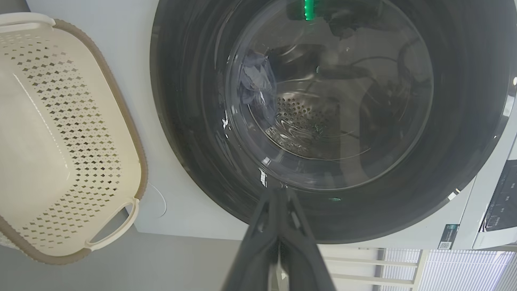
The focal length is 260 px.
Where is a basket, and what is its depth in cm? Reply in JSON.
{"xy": [45, 161], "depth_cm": 42.2}
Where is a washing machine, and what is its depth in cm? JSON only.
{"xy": [331, 79], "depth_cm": 38.3}
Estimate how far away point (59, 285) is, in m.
0.431
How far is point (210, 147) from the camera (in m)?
0.395
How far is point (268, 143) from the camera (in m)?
0.451
